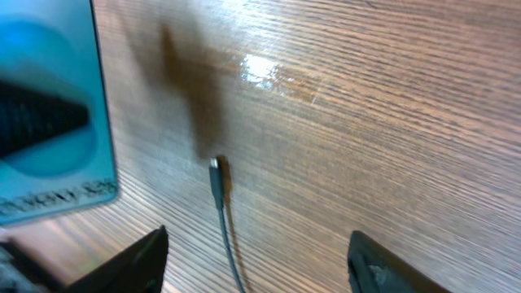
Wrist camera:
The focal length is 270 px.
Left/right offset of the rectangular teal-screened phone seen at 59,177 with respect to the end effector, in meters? left: 0.117 m
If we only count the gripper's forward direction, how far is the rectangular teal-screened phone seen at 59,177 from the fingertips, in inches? roughly 2.3 in
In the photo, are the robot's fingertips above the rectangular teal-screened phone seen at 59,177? no
